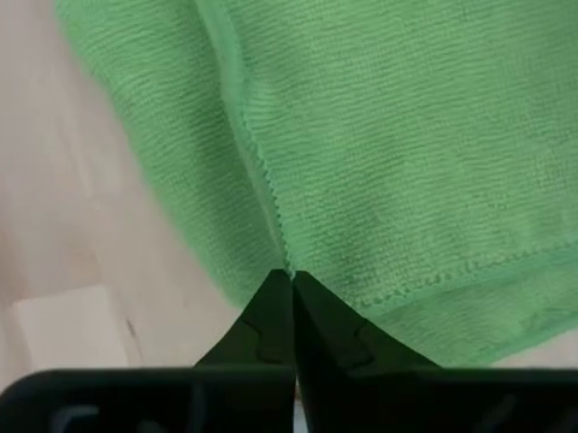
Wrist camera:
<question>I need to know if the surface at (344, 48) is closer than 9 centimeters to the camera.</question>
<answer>No.</answer>
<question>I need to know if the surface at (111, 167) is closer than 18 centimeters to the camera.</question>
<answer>Yes.</answer>
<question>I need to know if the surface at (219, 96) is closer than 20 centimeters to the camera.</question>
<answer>Yes.</answer>
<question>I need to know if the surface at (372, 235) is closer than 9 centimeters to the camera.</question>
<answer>No.</answer>
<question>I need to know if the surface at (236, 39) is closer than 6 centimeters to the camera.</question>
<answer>No.</answer>
